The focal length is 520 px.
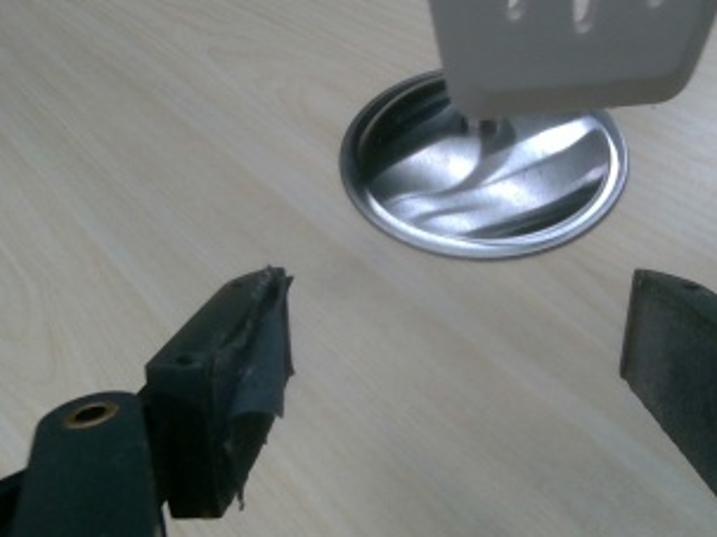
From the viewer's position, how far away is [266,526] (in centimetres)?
17.9

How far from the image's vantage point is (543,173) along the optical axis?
9.67 inches

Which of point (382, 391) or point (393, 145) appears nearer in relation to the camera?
point (382, 391)

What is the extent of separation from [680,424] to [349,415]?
0.437 ft

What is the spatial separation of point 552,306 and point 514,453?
64 millimetres

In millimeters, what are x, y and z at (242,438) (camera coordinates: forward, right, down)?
(78, -17, 25)

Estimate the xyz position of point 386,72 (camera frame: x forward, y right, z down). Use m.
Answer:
(0.314, 0.018, -0.120)

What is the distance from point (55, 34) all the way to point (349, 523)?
0.391 metres

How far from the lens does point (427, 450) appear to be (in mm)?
184

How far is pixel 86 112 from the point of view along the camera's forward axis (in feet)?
1.077

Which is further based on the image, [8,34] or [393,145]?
[8,34]

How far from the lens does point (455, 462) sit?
0.180 m

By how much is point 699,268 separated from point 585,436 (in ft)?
0.309

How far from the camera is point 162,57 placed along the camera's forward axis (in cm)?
35.1

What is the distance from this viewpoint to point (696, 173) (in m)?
0.237

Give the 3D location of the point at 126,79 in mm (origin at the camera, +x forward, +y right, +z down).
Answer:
(342, -147, -121)

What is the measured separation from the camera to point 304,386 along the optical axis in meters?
0.206

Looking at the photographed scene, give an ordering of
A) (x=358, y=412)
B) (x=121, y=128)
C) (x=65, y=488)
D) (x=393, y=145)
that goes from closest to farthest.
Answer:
(x=65, y=488)
(x=358, y=412)
(x=393, y=145)
(x=121, y=128)

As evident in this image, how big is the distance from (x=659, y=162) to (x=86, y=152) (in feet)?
1.022

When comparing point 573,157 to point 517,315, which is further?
point 573,157

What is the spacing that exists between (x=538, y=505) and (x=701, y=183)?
0.571 ft

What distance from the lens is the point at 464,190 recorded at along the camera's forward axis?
0.814ft

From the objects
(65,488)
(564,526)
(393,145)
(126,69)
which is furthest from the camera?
(126,69)
